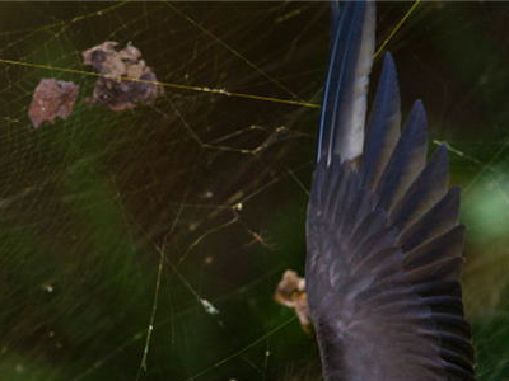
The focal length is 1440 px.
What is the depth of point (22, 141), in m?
0.646
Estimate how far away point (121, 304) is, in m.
0.646
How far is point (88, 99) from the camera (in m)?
0.649
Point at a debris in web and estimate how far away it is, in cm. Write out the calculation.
Location: (121, 78)
Edge pixels: (89, 48), (149, 103)
Size in the image = sqrt((149 - 89)^2 + (103 - 48)^2) = 81 px
Actual size: about 3.7 cm
Depth = focal length * actual size / size in the image = 1440 * 3.7 / 81 = 65.8 cm
